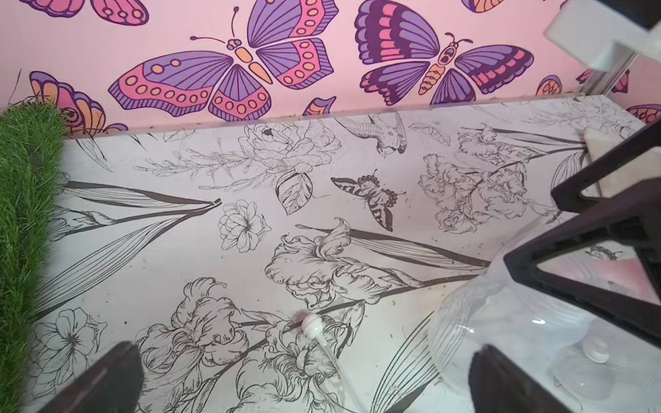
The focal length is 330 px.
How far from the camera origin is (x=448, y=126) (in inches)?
21.64

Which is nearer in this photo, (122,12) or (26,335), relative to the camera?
(26,335)

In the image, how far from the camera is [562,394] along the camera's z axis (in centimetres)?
31.9

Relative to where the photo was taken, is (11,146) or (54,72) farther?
(54,72)

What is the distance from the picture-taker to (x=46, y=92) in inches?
14.91

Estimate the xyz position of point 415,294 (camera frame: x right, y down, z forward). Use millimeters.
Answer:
(83, 81, 352)

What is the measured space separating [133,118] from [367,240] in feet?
1.16

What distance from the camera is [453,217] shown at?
42.7 centimetres

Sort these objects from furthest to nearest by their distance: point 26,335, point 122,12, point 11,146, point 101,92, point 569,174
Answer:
point 569,174 > point 101,92 > point 122,12 > point 11,146 > point 26,335

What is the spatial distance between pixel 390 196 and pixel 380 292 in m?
0.13

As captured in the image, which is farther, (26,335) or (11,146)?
(11,146)

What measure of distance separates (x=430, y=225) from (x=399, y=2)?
296mm

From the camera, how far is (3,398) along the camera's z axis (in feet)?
0.73

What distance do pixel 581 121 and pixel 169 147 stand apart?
69.7 cm

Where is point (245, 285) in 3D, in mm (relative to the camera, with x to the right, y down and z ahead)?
(-83, 70, 327)

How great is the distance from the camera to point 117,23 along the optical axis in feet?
1.17

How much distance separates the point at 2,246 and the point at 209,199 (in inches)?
7.06

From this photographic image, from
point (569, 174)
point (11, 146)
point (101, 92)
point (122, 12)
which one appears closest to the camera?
point (11, 146)

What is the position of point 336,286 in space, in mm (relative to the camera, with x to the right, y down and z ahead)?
(4, 73, 343)

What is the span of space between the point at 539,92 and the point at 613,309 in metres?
0.67

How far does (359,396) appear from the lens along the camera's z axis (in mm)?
288

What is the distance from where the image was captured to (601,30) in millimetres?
140

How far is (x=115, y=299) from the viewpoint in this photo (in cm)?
29.7
